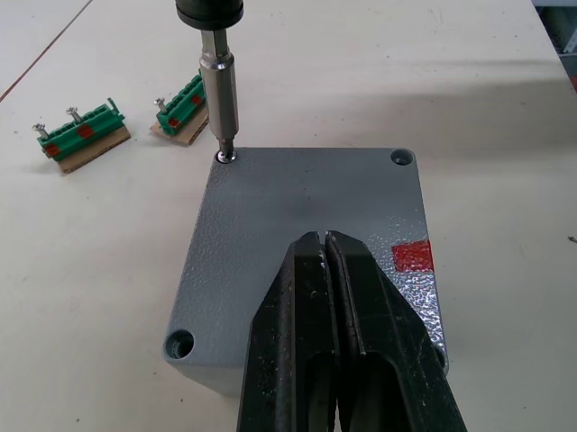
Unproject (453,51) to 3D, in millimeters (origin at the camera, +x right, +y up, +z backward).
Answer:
(120, 119, -258)

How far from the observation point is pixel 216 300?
0.099m

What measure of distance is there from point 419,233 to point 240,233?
5.5 cm

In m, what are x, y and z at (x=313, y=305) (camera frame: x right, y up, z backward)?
(0.004, -0.017, -0.066)

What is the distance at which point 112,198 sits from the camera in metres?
0.198

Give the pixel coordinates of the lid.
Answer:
(288,205)

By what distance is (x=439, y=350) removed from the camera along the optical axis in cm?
8.4

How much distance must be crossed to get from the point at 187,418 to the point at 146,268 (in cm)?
7.0

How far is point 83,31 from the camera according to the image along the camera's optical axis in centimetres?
31.2

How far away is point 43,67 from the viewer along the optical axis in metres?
0.281

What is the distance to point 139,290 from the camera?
6.45 inches

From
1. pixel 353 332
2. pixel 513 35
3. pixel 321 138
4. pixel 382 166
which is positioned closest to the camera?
pixel 353 332

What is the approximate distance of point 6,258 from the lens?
7.12 inches

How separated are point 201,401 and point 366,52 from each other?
24.7 centimetres

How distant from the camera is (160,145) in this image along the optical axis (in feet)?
0.718

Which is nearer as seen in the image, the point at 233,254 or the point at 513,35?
the point at 233,254

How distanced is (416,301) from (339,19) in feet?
0.878

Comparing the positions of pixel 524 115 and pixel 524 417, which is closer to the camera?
pixel 524 417
